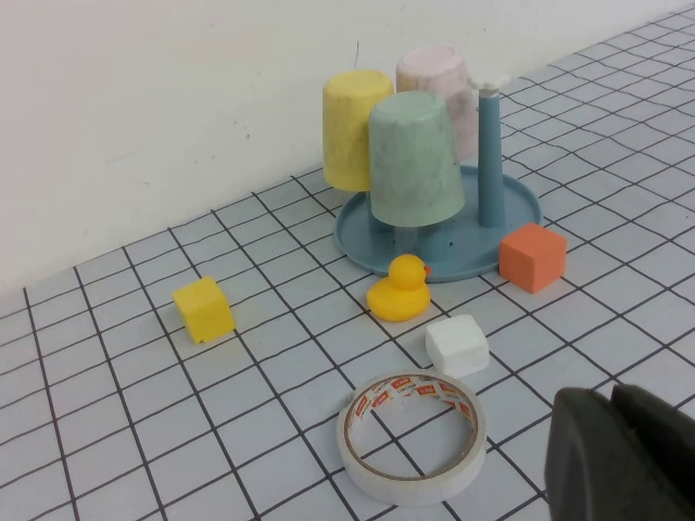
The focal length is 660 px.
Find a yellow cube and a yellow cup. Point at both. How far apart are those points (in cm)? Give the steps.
Yellow cube: pixel (201, 301), depth ≈ 51.3 cm
Yellow cup: pixel (351, 94), depth ≈ 52.6 cm
Gap in the image plane ≈ 20.1 cm
Depth gap = 52.6 - 51.3 = 1.3 cm
Straight-line distance = sqrt(gap in the image plane^2 + depth gap^2) = sqrt(20.1^2 + 1.3^2) = 20.1 cm
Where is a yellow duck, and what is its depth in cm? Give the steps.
Location: (399, 297)
Opposite edges: (381, 319), (425, 266)
Span in pixels = sqrt((425 - 381)^2 + (319 - 266)^2) = 69 px
True span ≈ 5.2 cm
Depth = focal length * true span / span in pixels = 660 * 5.2 / 69 = 49.7 cm
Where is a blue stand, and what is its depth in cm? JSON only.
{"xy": [459, 246], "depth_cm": 57.6}
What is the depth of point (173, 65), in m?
0.619
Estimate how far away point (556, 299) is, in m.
0.507
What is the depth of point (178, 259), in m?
0.634
